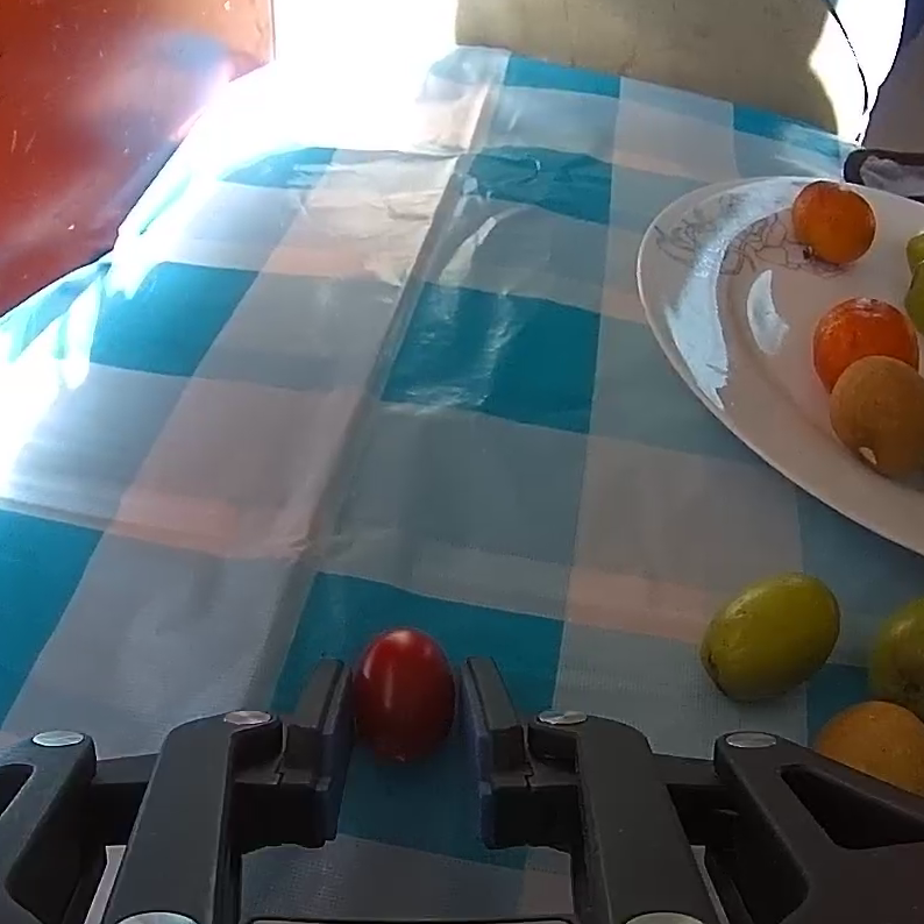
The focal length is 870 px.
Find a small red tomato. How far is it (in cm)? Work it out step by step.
Position in the image: (402, 688)
Edges: (404, 628), (404, 760)
Size in the image = 760 − 628 = 132 px
True size ≈ 2.5 cm
Distance = focal length × true size ÷ size in the image = 870 × 2.5 ÷ 132 = 16.5 cm
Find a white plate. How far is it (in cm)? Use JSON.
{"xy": [732, 295], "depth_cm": 25.8}
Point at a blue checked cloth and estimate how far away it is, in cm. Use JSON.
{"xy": [356, 384], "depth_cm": 23.3}
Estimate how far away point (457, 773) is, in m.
0.16
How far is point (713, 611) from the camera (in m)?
0.19
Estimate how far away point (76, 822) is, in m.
0.09
